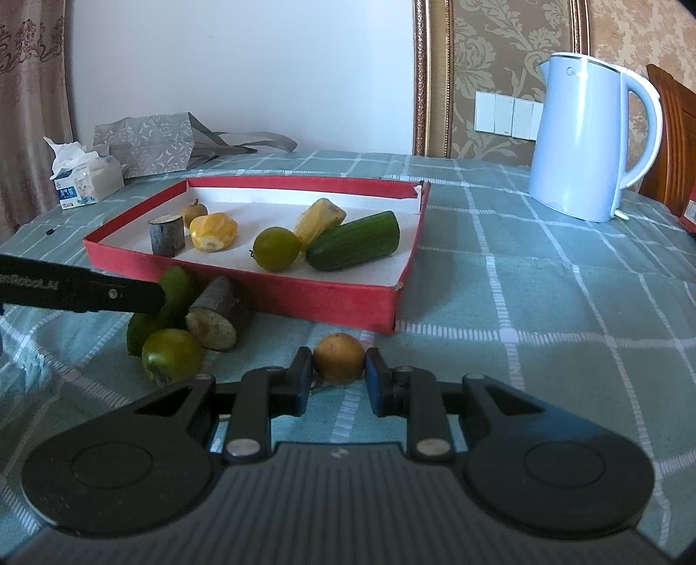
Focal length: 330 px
Q1. quick one: does the cucumber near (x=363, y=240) move right or left to get to the pale blue kettle?
A1. Right

Q2. In the image, should the pale blue kettle move up or down to reach the tray near (x=359, y=297)?
A2. Down

Q3. Given the green fruit near (x=276, y=246), is the pale blue kettle left or right of it in the image?
A3. Right

Q4. Across the image, toward the pale blue kettle, which way does the tray near (x=359, y=297) need to go? Left or right?
A4. Right

Q5. Which is it for the pale blue kettle to reach the tray near (x=359, y=297): farther from the camera, or closer to it?
A5. Closer

Q6. Would a finger opening of 48 millimeters be wide enough for the cucumber?
A6. Yes

